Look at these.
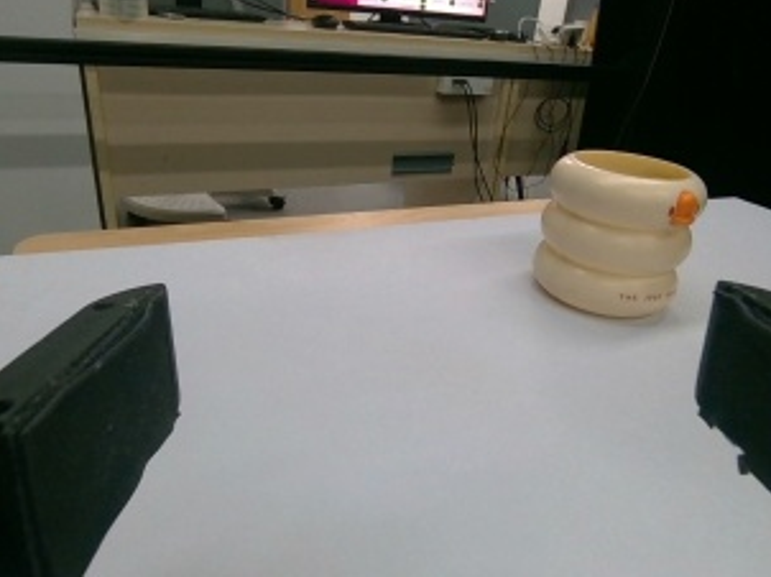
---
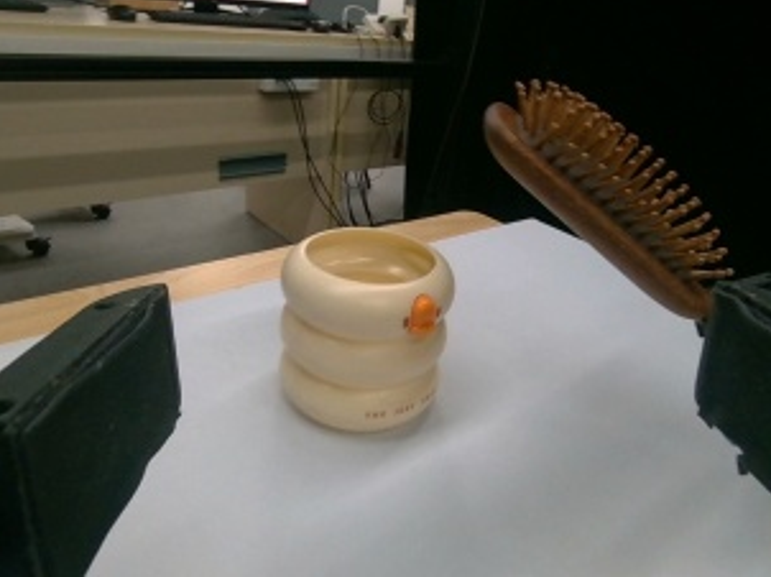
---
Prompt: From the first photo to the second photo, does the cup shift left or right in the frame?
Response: left

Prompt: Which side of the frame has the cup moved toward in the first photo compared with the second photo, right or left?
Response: right

